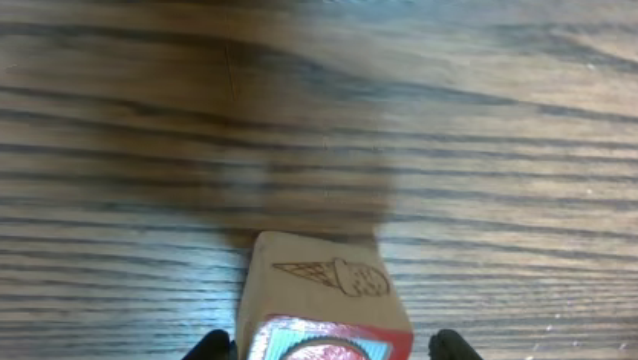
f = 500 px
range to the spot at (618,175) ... 4.7 in
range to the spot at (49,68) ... 3.7 in
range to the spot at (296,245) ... 4.3 in
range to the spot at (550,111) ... 4.3 in
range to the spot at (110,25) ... 3.7 in
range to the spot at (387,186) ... 4.4 in
